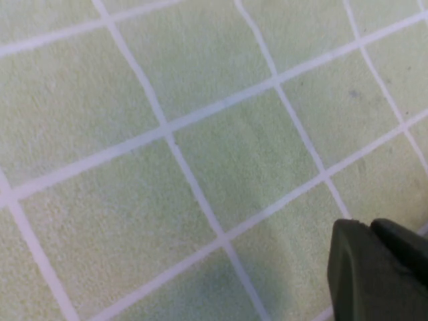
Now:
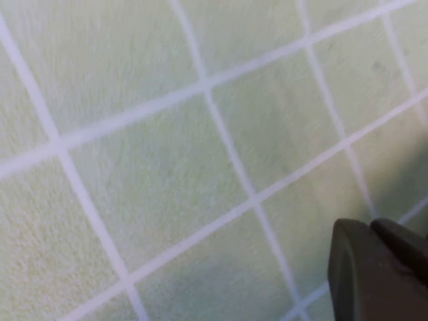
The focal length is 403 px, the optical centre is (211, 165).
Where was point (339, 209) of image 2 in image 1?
[321, 246]
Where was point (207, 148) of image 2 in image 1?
[169, 189]
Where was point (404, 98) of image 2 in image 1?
[391, 126]
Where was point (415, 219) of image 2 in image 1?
hidden
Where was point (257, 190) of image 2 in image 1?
[225, 229]
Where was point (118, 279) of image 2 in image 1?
out of view
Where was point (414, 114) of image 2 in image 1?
[404, 142]
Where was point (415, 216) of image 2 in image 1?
hidden
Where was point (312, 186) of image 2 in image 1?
[288, 222]
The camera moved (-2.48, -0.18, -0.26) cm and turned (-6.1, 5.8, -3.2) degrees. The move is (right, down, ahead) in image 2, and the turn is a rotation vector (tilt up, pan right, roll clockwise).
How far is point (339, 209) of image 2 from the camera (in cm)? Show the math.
Match in image 1: (321, 246)
Lens distortion: small
With the camera's turn undone = (321, 246) rotated by (6.1, -5.8, 3.2) degrees = (273, 206)
Disparity in x = 273 - 339 = -66 px
Pixels from centre = 273 - 211 = 62 px
Depth = (focal length × move right - pixels from centre × move ahead) / disparity = (403 × (-2.48) - 62 × (-0.26)) / (-66) = (-999.44 - (-16.12)) / (-66) = -983.32 / (-66) = 14.9 cm
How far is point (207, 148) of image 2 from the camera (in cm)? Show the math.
Match in image 1: (169, 189)
Lens distortion: small
With the camera's turn undone = (169, 189) rotated by (6.1, -5.8, 3.2) degrees = (127, 143)
Disparity in x = 127 - 207 = -80 px
Pixels from centre = 127 - 211 = -84 px
Depth = (focal length × move right - pixels from centre × move ahead) / disparity = (403 × (-2.48) - (-84) × (-0.26)) / (-80) = (-999.44 - 21.84) / (-80) = -1021.28 / (-80) = 12.8 cm
